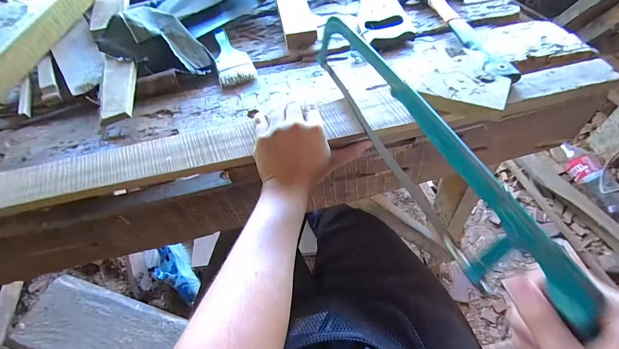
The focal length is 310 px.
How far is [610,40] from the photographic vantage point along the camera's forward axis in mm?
1003

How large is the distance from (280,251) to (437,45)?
1.534 feet

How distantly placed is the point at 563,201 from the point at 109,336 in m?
1.515

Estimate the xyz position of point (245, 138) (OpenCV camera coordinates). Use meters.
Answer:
(-0.083, -0.047, 0.400)

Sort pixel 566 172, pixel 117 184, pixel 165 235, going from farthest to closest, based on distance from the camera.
pixel 566 172
pixel 165 235
pixel 117 184

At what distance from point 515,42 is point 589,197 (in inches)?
36.48

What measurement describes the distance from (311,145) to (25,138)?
431mm

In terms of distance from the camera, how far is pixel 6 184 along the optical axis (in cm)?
37.3

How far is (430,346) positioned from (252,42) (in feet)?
1.860

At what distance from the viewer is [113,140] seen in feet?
1.475

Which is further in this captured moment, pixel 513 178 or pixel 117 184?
pixel 513 178

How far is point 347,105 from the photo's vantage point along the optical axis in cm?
42.5

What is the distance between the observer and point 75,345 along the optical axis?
86.4 centimetres

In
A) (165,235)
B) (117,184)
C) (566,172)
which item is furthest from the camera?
(566,172)

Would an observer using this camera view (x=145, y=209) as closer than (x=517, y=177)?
Yes

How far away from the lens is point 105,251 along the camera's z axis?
0.462 meters

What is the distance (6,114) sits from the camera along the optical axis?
0.491m

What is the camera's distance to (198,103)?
490mm

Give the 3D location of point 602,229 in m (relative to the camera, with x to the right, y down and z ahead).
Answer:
(0.955, 0.178, 1.002)

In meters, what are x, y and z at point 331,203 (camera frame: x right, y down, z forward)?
(0.037, 0.048, 0.504)

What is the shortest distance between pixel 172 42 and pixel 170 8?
0.086 metres

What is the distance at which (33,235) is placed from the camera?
0.405 metres

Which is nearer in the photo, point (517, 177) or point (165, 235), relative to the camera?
point (165, 235)
